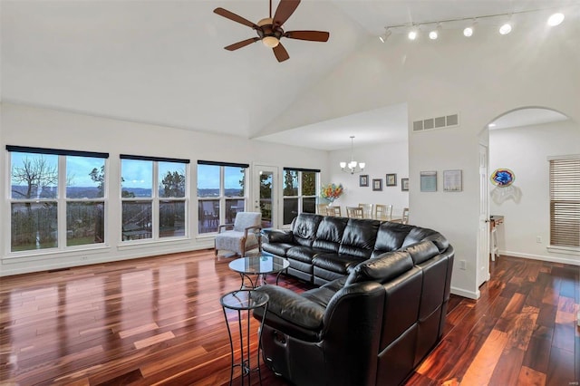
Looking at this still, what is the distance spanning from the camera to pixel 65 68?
395cm

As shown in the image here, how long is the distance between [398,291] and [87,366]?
254cm

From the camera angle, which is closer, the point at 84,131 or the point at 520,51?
the point at 520,51

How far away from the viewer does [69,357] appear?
92.5 inches

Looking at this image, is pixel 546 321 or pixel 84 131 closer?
pixel 546 321

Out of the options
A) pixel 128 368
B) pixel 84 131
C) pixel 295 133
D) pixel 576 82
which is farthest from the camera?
pixel 295 133

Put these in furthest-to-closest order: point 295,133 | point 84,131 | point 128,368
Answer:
point 295,133, point 84,131, point 128,368

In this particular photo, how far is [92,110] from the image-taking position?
494 cm

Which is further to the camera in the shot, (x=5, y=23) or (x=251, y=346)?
(x=5, y=23)

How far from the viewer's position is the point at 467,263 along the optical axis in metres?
3.70

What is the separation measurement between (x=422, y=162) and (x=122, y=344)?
4.31 meters

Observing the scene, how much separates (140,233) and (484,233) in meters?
6.33

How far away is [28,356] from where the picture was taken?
2354 mm

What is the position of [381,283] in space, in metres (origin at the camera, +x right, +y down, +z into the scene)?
(0.57, 0.56, 1.69)

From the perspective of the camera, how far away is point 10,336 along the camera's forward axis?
8.70ft

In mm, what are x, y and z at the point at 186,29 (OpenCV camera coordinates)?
(-1465, -2310, 3834)

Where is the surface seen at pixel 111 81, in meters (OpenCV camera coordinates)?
(-2.87, -1.80, 4.38)

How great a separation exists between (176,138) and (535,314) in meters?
6.71

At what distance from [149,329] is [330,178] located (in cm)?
740

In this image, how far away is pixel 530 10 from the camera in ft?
10.0

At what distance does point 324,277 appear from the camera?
3.73 m

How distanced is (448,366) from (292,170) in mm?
6627

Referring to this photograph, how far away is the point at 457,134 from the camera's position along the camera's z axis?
375 cm
